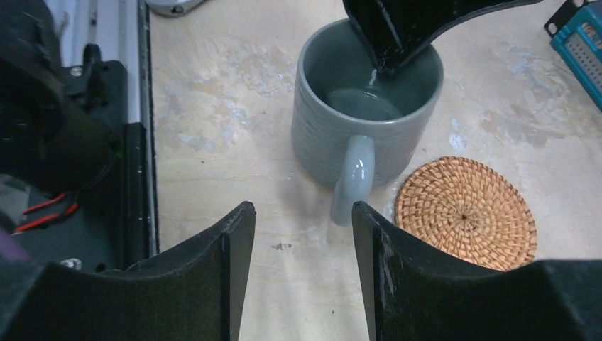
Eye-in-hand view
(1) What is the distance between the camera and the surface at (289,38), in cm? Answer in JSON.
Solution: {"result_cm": 31.2}
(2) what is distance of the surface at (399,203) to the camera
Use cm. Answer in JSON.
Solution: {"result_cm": 24.1}
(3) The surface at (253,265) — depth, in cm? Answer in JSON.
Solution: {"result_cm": 22.7}
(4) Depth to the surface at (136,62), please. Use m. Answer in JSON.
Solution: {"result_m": 0.294}
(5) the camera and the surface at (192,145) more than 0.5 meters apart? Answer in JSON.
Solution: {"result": false}
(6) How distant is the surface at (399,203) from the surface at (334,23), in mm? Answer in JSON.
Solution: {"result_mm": 139}
